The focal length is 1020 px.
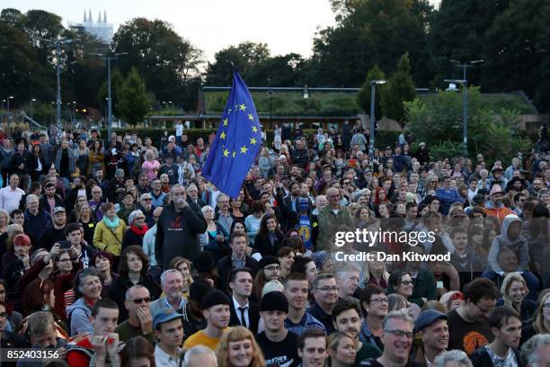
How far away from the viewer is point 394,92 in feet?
181

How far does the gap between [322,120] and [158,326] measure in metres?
58.0

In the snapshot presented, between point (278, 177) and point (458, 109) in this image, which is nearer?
point (278, 177)

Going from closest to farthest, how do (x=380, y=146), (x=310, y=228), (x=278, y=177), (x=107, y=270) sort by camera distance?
(x=107, y=270) → (x=310, y=228) → (x=278, y=177) → (x=380, y=146)

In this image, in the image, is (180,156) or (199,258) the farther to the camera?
(180,156)

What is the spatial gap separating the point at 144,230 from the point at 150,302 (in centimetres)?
480

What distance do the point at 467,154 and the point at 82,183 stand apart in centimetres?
1911

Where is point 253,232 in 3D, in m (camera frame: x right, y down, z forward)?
(-0.29, 0.68, 14.16)

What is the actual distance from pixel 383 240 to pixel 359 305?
419 centimetres

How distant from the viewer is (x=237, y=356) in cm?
691

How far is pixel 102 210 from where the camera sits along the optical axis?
14523 mm

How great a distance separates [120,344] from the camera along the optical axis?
7.29 metres

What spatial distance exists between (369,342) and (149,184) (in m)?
11.0

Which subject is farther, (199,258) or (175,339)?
(199,258)

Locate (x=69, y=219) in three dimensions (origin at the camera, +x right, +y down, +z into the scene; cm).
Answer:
(-303, 54, 1509)

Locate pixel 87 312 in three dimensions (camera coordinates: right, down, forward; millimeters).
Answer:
(-1658, 1141, 9039)

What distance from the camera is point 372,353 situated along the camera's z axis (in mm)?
7496

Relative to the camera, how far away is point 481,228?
12.9 metres

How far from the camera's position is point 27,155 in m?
21.2

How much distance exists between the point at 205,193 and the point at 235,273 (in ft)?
25.9

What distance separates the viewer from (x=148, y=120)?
68.6 m

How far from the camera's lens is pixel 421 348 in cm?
776

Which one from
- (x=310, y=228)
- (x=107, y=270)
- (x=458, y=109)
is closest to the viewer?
(x=107, y=270)
